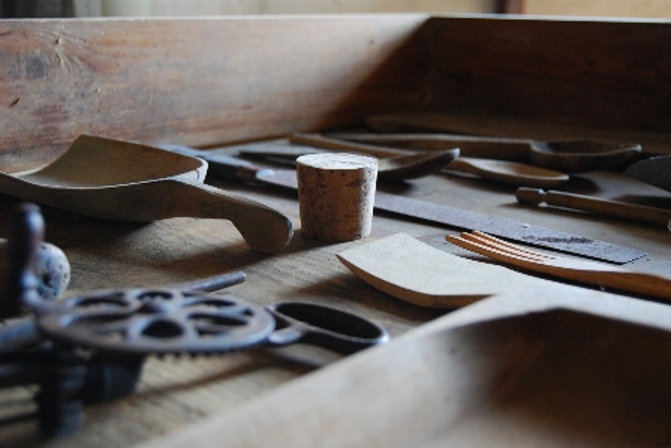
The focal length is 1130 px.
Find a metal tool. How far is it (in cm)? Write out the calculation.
Position in the image: (436, 213)
Edges: (162, 146), (643, 253)
Size in pixels = sqrt((643 - 162)^2 + (253 - 146)^2) = 493 px
Real size: about 28.5 cm
Distance from the camera = focal length * real size / size in pixels = 1130 * 28.5 / 493 = 65.3 cm
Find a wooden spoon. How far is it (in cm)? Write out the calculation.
Position in the image: (509, 149)
Edges: (330, 134), (632, 158)
Size in pixels = sqrt((632 - 330)^2 + (158 - 134)^2) = 303 px
Real size: about 21.5 cm
Distance from the camera = focal length * real size / size in pixels = 1130 * 21.5 / 303 = 80.2 cm
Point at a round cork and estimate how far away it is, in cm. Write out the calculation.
Position in the image: (336, 195)
Edges: (336, 153), (337, 240)
Size in pixels = sqrt((337 - 336)^2 + (240 - 153)^2) = 87 px
Real size: about 4.7 cm
Distance from the camera = focal length * real size / size in pixels = 1130 * 4.7 / 87 = 61.0 cm
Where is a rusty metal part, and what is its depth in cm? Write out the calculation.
Position in the image: (155, 322)
Edges: (38, 319), (271, 325)
Size in pixels = sqrt((271 - 38)^2 + (325 - 319)^2) = 233 px
Real size: about 8.6 cm
Distance from the camera = focal length * real size / size in pixels = 1130 * 8.6 / 233 = 41.7 cm
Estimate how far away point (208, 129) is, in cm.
85.6
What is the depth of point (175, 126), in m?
0.828
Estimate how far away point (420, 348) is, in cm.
43.5
